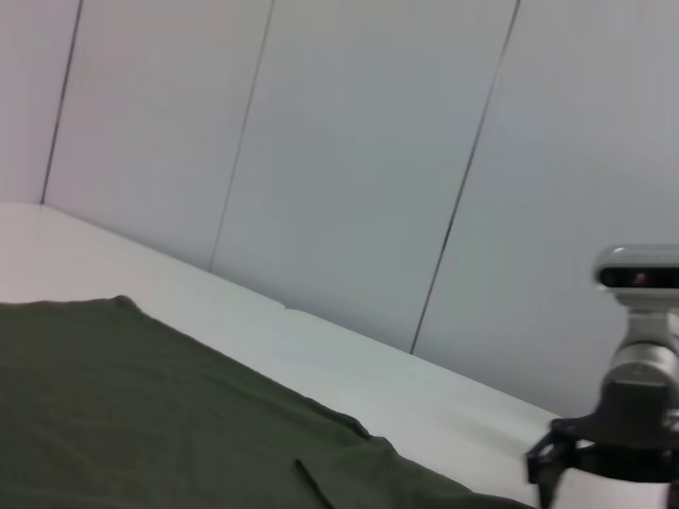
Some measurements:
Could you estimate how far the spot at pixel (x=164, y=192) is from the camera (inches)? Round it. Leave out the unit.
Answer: 43
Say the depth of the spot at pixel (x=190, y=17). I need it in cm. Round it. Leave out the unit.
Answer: 105
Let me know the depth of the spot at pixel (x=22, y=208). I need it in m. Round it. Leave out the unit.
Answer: 1.12
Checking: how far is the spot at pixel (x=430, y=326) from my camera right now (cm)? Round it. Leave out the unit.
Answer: 94
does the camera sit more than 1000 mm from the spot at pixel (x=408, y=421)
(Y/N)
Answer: N
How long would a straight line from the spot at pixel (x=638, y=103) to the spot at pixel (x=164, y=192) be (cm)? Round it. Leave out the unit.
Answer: 72
